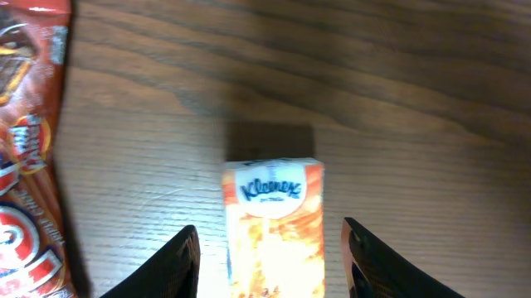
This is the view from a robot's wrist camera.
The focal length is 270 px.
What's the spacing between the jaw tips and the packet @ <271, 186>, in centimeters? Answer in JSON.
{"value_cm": 3.3}
